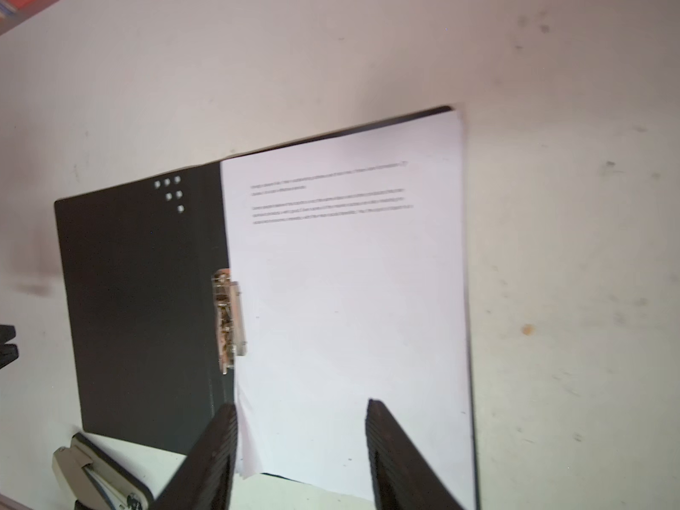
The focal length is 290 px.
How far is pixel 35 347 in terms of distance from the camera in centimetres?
37.4

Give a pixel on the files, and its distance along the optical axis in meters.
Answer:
(347,287), 0.257 meters

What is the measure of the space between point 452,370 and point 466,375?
0.01m

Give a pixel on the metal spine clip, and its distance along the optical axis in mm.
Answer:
(228,318), 286 mm

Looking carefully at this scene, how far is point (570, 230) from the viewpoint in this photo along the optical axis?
221 millimetres

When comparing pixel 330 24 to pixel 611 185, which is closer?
pixel 611 185

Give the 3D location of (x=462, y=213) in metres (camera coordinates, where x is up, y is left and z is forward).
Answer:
(0.030, -0.091, 0.235)

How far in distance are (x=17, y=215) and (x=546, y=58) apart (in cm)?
64.8

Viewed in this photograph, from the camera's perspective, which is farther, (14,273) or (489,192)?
(14,273)

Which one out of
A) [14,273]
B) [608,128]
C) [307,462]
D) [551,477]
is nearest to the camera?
[608,128]

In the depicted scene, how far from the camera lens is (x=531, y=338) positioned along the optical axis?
231 millimetres

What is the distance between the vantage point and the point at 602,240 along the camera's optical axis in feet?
0.72

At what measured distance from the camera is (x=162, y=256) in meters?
0.30

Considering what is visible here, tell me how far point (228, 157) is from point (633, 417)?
36.8cm

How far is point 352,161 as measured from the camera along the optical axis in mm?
248

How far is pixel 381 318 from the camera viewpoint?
0.25m

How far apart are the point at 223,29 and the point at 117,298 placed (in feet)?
1.03

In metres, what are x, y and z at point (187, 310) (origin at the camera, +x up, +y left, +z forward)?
(-0.058, 0.172, 0.298)

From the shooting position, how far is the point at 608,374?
0.731 feet
